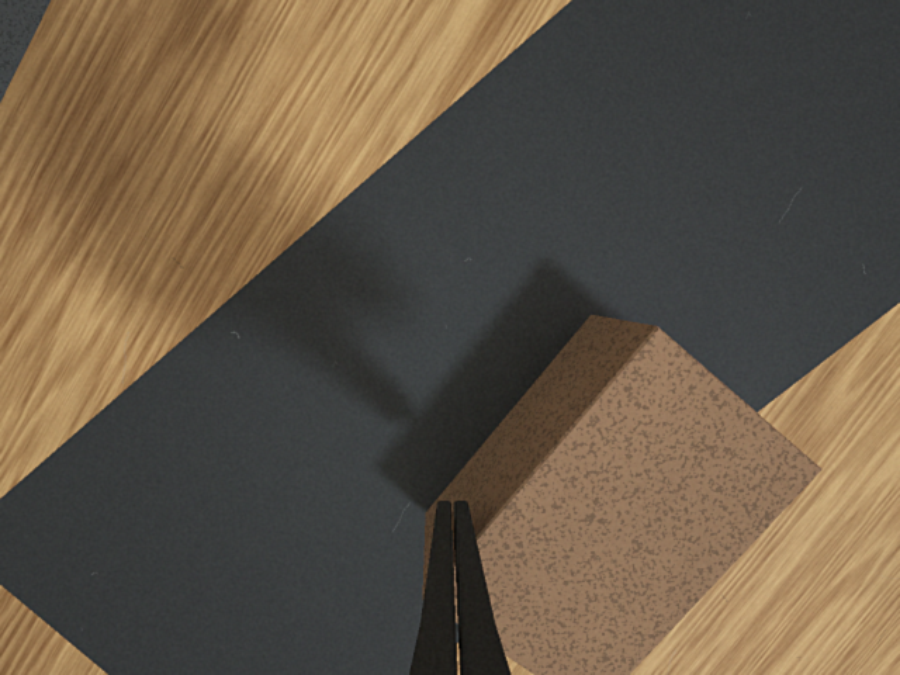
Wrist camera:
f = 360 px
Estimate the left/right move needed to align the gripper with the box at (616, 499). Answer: 2.4 inches to the right.
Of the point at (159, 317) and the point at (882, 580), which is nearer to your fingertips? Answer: The point at (159, 317).
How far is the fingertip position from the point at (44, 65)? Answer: 9.9 inches.
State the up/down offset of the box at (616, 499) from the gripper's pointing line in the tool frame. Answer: 0.3 inches up.
